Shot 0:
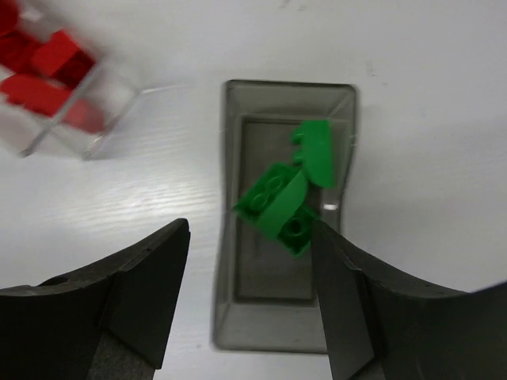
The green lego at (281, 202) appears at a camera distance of 19.5 cm.
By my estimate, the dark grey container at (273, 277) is 24.4 cm from the camera.
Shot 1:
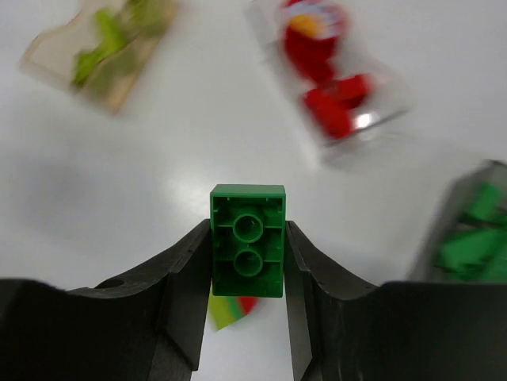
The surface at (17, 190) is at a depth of 35.1 cm.
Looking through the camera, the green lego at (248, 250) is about 12.9 cm away.
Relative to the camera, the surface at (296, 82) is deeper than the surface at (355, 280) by 25.9 cm.
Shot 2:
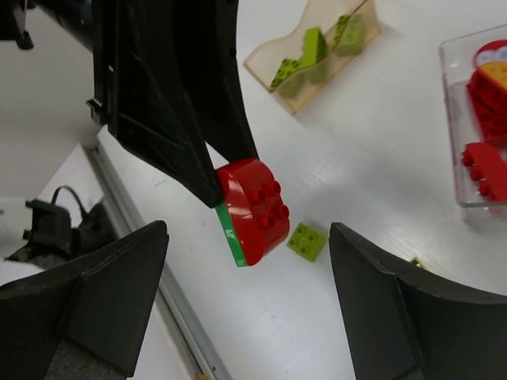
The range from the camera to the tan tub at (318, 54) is 41.0 cm.
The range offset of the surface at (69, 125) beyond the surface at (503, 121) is 40.4 cm.
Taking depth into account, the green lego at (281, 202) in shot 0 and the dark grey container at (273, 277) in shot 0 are 7.8 cm apart.
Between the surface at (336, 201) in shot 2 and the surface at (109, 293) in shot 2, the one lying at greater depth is the surface at (336, 201) in shot 2.
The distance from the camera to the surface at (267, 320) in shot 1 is 29.6 cm.
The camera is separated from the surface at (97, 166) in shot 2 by 66.5 cm.
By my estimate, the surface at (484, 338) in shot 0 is 3.8 cm from the camera.
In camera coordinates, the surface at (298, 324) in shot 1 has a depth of 7.9 cm.
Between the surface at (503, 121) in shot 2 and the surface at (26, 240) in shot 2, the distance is 54.0 cm.
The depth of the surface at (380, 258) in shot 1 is 29.6 cm.
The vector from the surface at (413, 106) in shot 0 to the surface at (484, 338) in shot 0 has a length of 24.3 cm.
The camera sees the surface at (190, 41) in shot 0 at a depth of 24.7 cm.
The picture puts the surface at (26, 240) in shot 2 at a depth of 40.7 cm.
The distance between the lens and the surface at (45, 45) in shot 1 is 38.4 cm.
